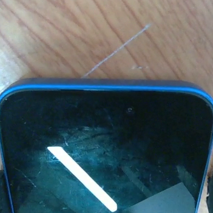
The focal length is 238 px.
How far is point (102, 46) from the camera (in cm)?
7.6
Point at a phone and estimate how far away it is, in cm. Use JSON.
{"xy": [107, 152], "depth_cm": 7.9}
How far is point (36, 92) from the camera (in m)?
0.071
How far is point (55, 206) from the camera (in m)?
0.088
